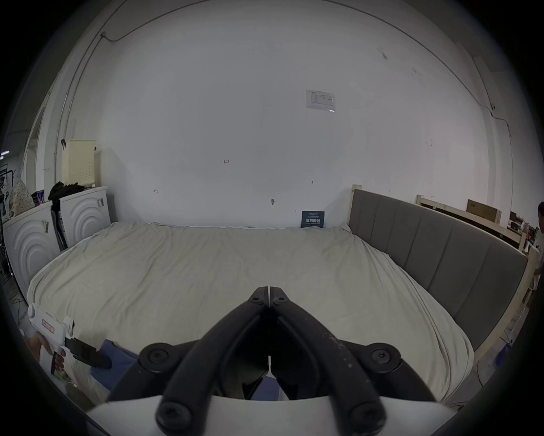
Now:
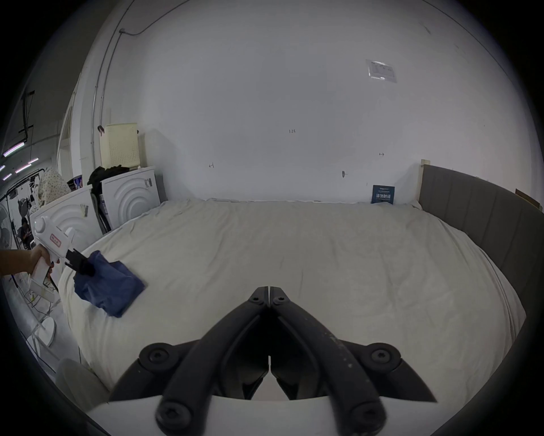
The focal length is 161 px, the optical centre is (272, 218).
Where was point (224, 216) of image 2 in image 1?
[160, 241]
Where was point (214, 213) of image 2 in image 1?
[153, 238]
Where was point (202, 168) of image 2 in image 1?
[147, 192]
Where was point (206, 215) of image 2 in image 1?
[145, 240]
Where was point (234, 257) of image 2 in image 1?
[158, 279]
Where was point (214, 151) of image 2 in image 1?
[158, 177]
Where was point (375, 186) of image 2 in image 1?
[304, 212]
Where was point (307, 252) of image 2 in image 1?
[215, 277]
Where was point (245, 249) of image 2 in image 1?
[167, 273]
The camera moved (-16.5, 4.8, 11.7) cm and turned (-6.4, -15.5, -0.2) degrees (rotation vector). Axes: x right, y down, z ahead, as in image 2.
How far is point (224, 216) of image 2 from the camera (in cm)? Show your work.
In image 1: (160, 241)
Lens distortion: too large to triangulate
Depth by eye ≈ 82.7 cm
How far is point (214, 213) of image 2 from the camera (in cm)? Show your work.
In image 1: (153, 238)
Lens distortion: too large to triangulate
Depth by eye ≈ 86.3 cm
